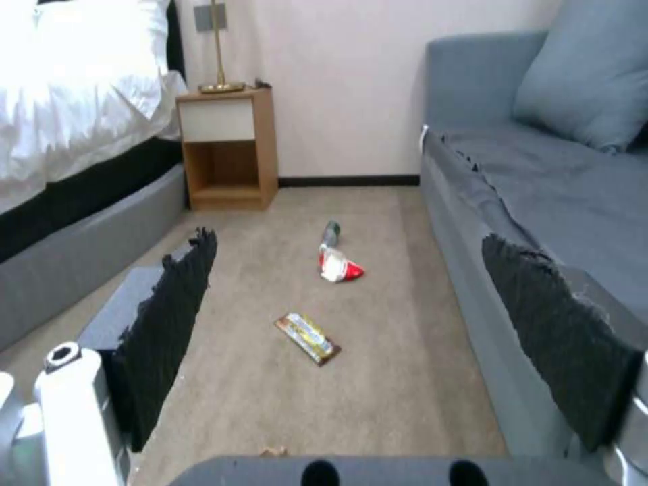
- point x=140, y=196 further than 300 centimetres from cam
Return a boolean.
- False
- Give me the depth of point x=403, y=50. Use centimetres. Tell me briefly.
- Point x=403, y=50 lies at roughly 168.4 centimetres from the camera.
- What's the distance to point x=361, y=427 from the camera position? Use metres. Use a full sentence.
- From the viewpoint of this photo, point x=361, y=427 is 0.676 metres away.
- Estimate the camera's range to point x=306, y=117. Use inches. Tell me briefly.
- Measured from the camera, point x=306, y=117 is 72.6 inches away.
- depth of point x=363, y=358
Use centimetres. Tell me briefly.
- The camera is separated from point x=363, y=358 by 83.4 centimetres.
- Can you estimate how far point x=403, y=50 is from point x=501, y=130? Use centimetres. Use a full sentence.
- The actual distance between point x=501, y=130 and point x=403, y=50 is close to 67.2 centimetres.
